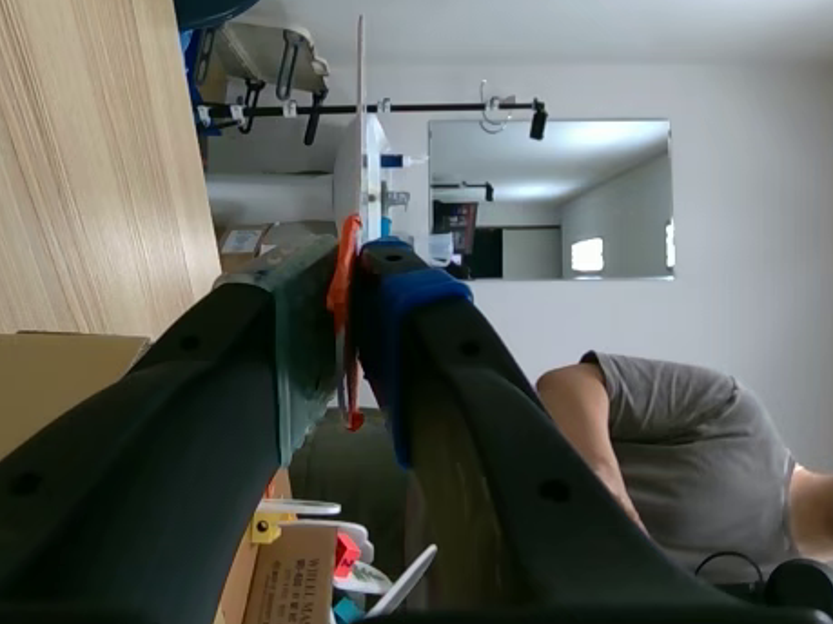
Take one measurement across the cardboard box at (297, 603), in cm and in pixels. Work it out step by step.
True size ≈ 7.8 cm
Opposite edges: (249, 599), (328, 607)
Size in pixels = √((328 − 249)² + (607 − 599)²) = 79 px
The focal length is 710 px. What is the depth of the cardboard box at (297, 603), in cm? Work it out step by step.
Depth = focal length × true size / size in pixels = 710 × 7.8 / 79 = 70.1 cm
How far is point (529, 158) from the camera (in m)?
2.742
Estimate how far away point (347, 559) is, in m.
0.746
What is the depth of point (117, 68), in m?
0.408
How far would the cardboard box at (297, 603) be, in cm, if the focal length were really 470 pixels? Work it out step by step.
Depth = focal length × true size / size in pixels = 470 × 7.8 / 79 = 46.4 cm
